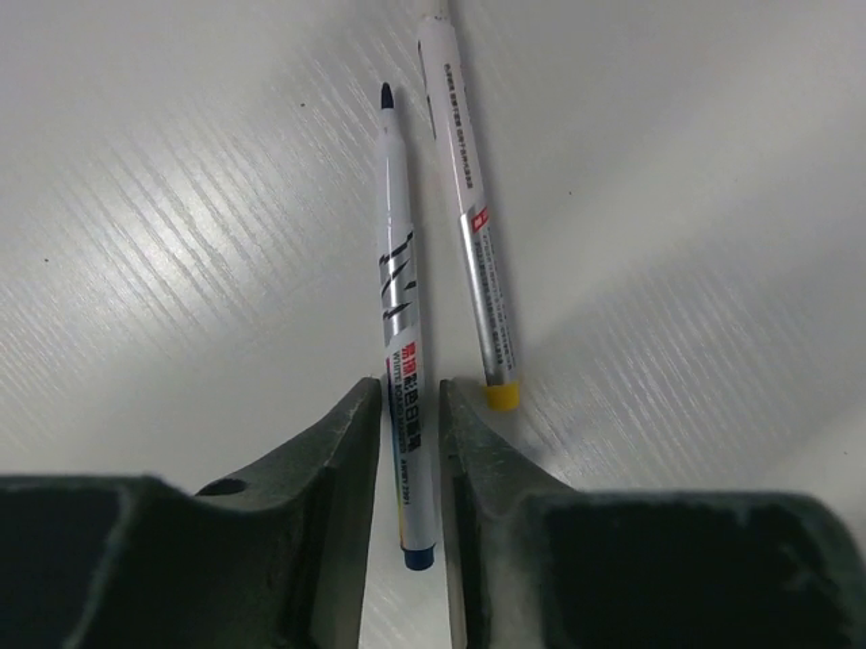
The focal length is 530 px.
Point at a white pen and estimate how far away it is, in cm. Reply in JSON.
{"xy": [401, 314], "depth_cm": 14.2}
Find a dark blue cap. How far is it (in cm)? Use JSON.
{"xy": [420, 560], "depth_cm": 15.9}
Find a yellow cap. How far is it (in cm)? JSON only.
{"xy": [504, 398], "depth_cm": 14.4}
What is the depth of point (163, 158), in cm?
14.5
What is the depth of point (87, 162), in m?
0.146
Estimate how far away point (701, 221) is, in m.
0.139
